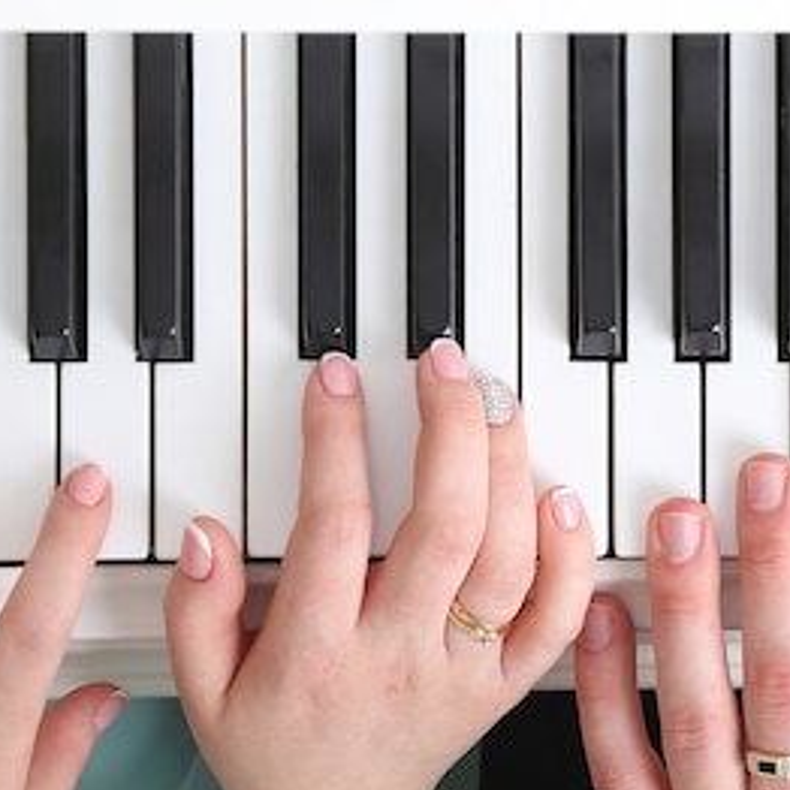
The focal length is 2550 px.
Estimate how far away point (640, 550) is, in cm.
68.7
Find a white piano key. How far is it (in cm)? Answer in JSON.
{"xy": [215, 318], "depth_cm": 67.6}
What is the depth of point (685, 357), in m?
0.68
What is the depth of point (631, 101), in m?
0.67
